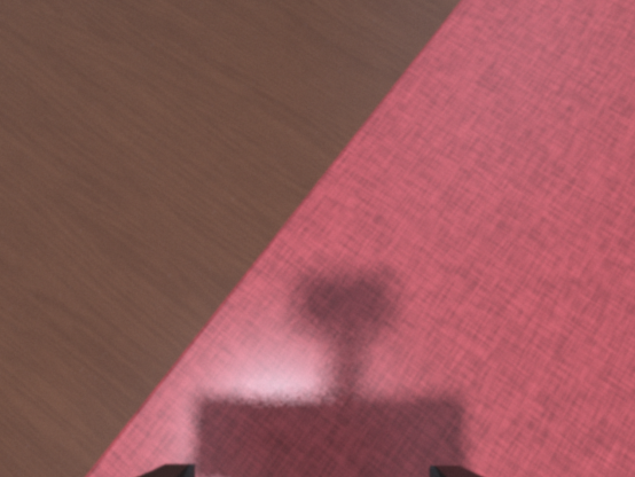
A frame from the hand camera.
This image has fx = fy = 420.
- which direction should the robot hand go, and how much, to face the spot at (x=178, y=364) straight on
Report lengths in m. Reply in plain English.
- To center the spot at (x=178, y=364) on the tool axis, the gripper moves 0.067 meters to the left and 0.001 meters up.
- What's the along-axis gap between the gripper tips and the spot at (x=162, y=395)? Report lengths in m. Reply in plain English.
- To be level with the spot at (x=162, y=395), the gripper must still advance 0.083 meters.
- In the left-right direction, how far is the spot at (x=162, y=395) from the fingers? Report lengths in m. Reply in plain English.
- To line the gripper up with the spot at (x=162, y=395), it needs to move 0.074 meters to the left.
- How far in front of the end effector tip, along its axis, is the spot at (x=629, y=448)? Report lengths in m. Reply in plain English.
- Along the gripper's pointing direction, the spot at (x=629, y=448) lies ahead of the fingertips by 0.077 meters.
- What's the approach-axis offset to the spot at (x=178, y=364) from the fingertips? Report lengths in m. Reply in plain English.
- Along the tool axis, the spot at (x=178, y=364) sits beyond the tool tip by 0.089 meters.
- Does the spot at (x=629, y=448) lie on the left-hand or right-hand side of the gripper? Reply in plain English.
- To bring the tool in line with the spot at (x=629, y=448), nudge it right.
